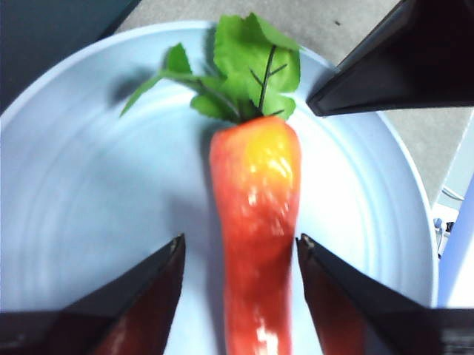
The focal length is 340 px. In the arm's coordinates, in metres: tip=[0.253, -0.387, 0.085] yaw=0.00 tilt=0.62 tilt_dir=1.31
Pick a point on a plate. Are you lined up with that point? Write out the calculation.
Plate: at (101, 186)
Spot straight below the gripper: (238, 246)
Offset right in the picture ≈ -0.062 m
Offset up in the picture ≈ 0.029 m
Picture right, in the arm's axes = (cos(yaw), sin(yaw)) = (cos(0.00), sin(0.00)) = (1.000, 0.000)
Picture up, in the arm's axes = (-sin(yaw), cos(yaw)) = (0.000, 1.000)
Move = offset right × picture right + offset up × picture up = -0.062 × (1.000, 0.000) + 0.029 × (0.000, 1.000) = (-0.062, 0.029) m
Target = tip + move = (0.253, -0.387) + (-0.062, 0.029) = (0.191, -0.358) m
Length of the move = √((-0.062)² + 0.029²) = 0.068 m
Lined up (within 0.02 m)? 0.068 ≥ 0.02, so no
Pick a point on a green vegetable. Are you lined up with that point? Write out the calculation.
Green vegetable: at (255, 58)
Spot straight below the gripper: (238, 246)
Offset right in the picture ≈ 0.011 m
Offset up in the picture ≈ 0.096 m
Picture right, in the arm's axes = (cos(yaw), sin(yaw)) = (cos(0.00), sin(0.00)) = (1.000, 0.000)
Picture up, in the arm's axes = (-sin(yaw), cos(yaw)) = (0.000, 1.000)
Move = offset right × picture right + offset up × picture up = 0.011 × (1.000, 0.000) + 0.096 × (0.000, 1.000) = (0.011, 0.096) m
Target = tip + move = (0.253, -0.387) + (0.011, 0.096) = (0.264, -0.291) m
Length of the move = √(0.011² + 0.096²) = 0.097 m
Lined up (within 0.02 m)? 0.097 ≥ 0.02, so no
